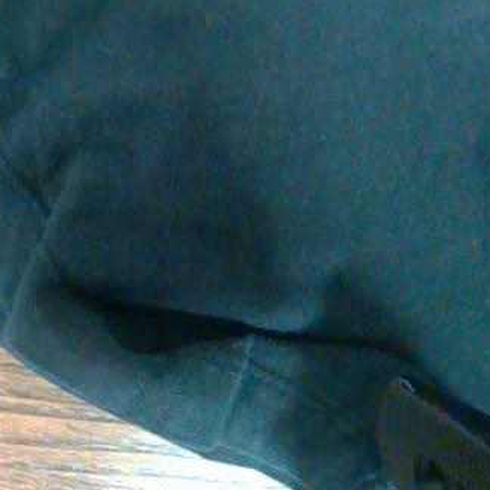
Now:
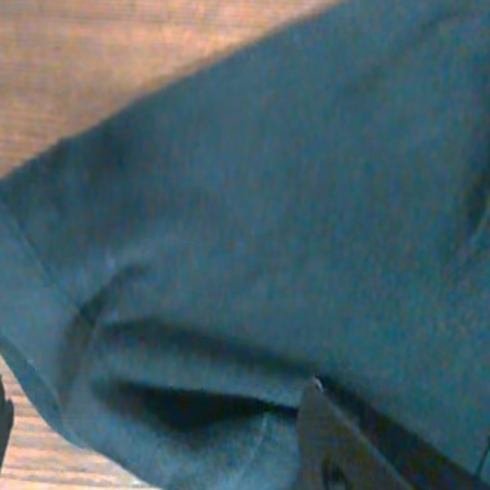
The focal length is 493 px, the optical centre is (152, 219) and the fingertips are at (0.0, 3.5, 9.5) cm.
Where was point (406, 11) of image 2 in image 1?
out of view
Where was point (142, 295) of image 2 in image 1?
[108, 177]
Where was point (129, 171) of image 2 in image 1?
[106, 25]
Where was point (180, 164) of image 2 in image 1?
[171, 21]
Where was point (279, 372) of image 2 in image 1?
[274, 292]
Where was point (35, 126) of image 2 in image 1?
out of view
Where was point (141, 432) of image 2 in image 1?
[96, 350]
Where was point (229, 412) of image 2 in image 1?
[205, 330]
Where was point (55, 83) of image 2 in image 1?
out of view
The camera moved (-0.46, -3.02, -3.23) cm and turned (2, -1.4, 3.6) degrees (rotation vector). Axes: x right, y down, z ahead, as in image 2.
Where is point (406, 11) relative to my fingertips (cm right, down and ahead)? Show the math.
In image 1: out of view, so can't triangulate
Estimated depth ≈ 17.1 cm
Right of the camera = (x − centre x) × depth / focal length = (406 − 152) × 17.1 / 493 = 8.8 cm
Down from the camera = (y − centre y) × depth / focal length = (11 − 219) × 17.1 / 493 = -7.2 cm
Offset = (right, down, depth) − fingertips = (8.8, -7.2, 17.1) − (0.0, 3.5, 9.5) = (8.8, -10.7, 7.6) cm
Between the fingers? no
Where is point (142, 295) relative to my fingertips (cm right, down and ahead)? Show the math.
In image 1: (108, 177)
Lens distortion: small
With the camera's turn undone = (108, 177) rotated by (-2, 1.4, -3.6) degrees = (118, 197)
Shift in y = 197 − 295 = -98 px
Pixels from centre = 197 − 219 = -22 px
Depth = (focal length × move down − pixels from centre × move ahead) / shift = (493 × (-3.02) − (-22) × (-3.23)) / (-98) = (-1488.86 − 71.06) / (-98) = -1559.92 / (-98) = 15.9 cm
Right of the camera = (x − centre x) × depth / focal length = (142 − 152) × 15.9 / 493 = -0.3 cm
Down from the camera = (y − centre y) × depth / focal length = (295 − 219) × 15.9 / 493 = 2.5 cm
Offset = (right, down, depth) − fingertips = (-0.3, 2.5, 15.9) − (0.0, 3.5, 9.5) = (-0.3, -1.0, 6.4) cm
Between the fingers? no
